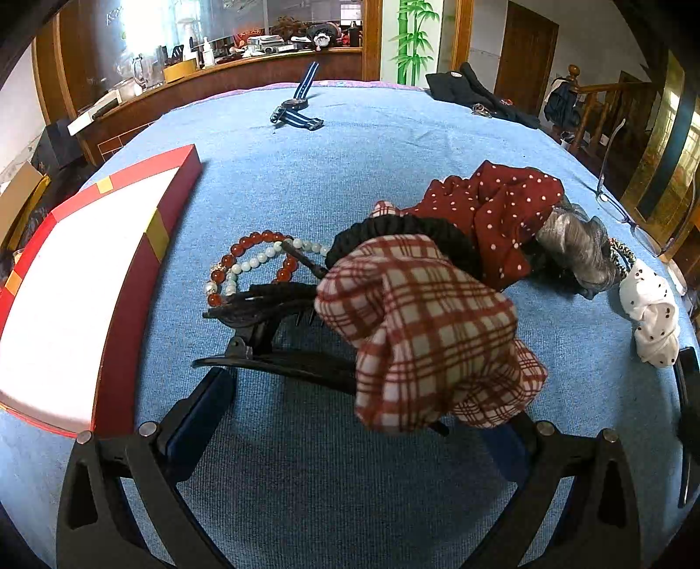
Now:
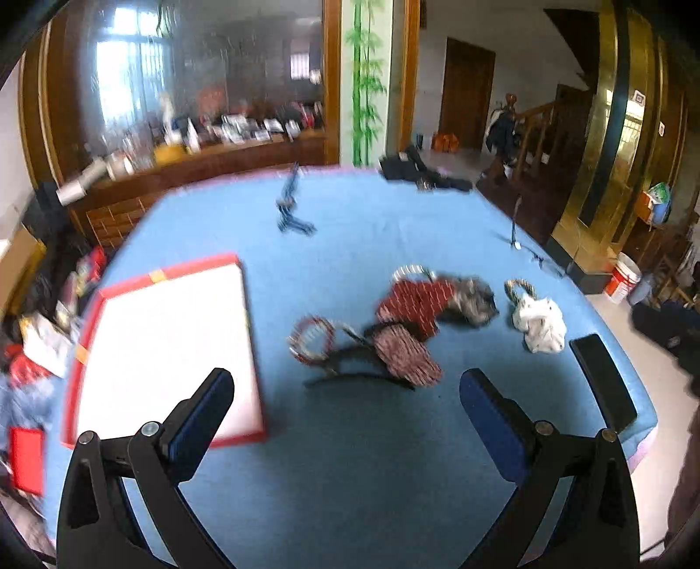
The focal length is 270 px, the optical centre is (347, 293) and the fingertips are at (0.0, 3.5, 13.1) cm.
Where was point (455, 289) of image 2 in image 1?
[560, 201]
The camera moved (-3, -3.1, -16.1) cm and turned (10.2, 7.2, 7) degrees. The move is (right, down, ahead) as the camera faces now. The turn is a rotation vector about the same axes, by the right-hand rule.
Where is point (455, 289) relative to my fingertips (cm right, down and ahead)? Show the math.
Same point in image 1: (560, 201)
Lens distortion: too large to triangulate
Estimated depth ≈ 27.5 cm
Right of the camera ≈ 11.6 cm
Down from the camera ≈ -0.4 cm
Offset = (right, down, depth) − fingertips = (11.6, -0.4, 27.5) − (0.0, 3.5, 13.1) = (11.6, -3.9, 14.4) cm
If I closed now, would that point be between the fingertips? no
